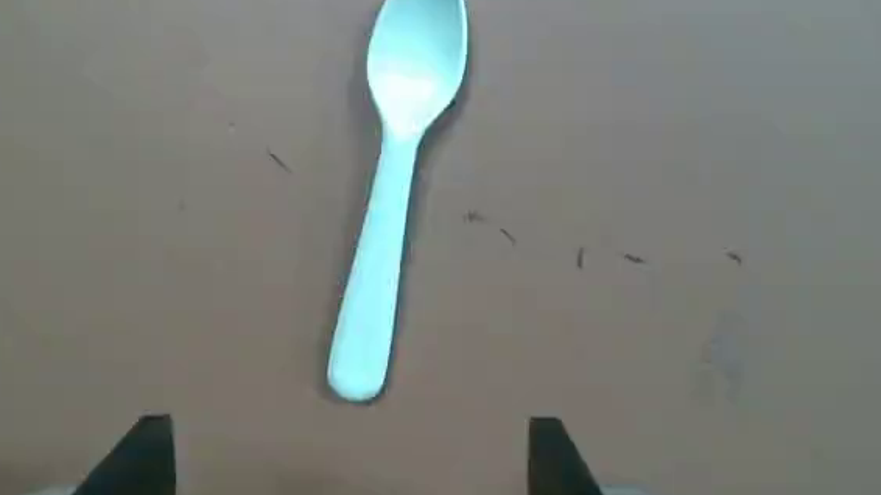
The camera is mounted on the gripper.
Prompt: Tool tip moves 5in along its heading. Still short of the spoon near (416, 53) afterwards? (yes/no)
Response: No.

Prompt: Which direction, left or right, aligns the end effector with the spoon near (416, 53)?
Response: Looks like right.

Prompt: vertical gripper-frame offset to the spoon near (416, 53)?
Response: It's 4.0in up.

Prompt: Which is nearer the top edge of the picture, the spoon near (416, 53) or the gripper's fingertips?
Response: The spoon near (416, 53) is nearer the top of the picture than the gripper's fingertips.

